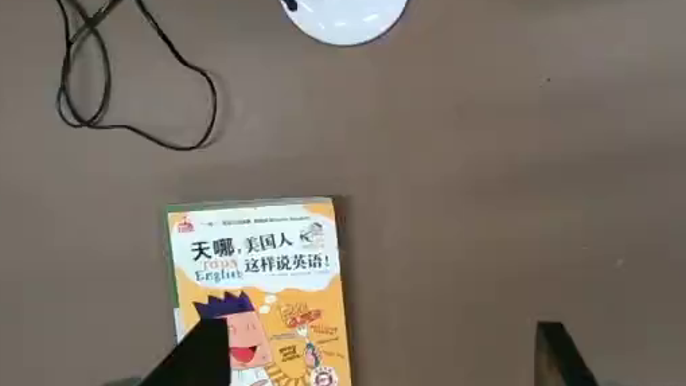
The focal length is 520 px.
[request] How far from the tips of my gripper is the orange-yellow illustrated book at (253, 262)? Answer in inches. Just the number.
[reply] 16.7
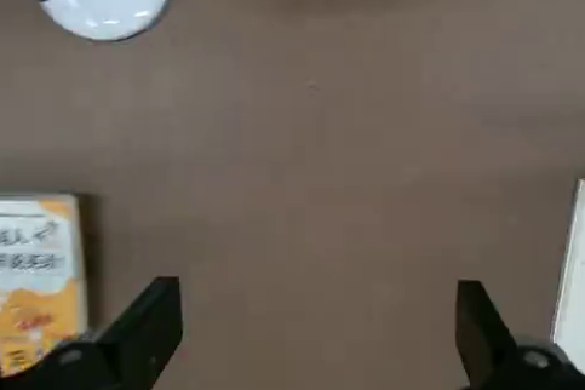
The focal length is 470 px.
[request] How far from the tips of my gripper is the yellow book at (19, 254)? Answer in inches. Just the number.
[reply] 17.6
